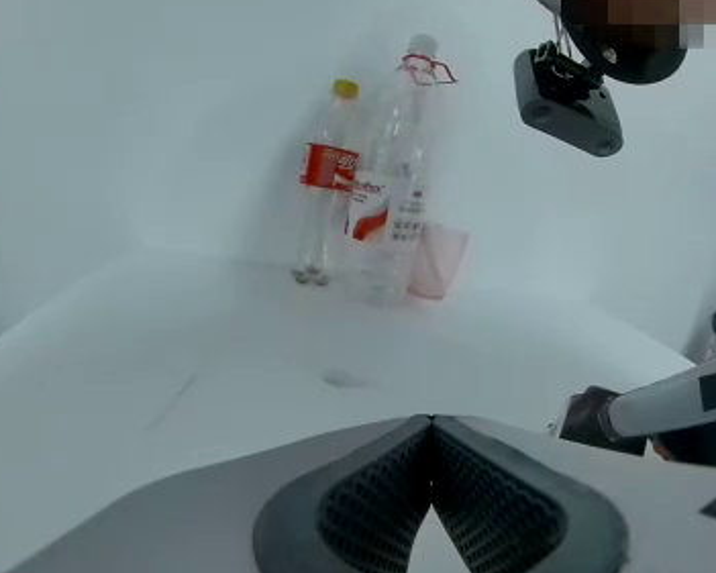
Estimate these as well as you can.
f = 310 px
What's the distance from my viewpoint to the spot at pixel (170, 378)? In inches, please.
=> 10.4 inches
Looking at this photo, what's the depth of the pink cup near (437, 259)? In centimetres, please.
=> 44.2 centimetres
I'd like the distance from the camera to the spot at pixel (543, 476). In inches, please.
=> 2.3 inches
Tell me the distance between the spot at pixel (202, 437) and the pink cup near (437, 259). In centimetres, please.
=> 35.8 centimetres
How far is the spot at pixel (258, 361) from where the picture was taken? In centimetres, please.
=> 30.7 centimetres
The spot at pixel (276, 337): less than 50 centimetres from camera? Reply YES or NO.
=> YES
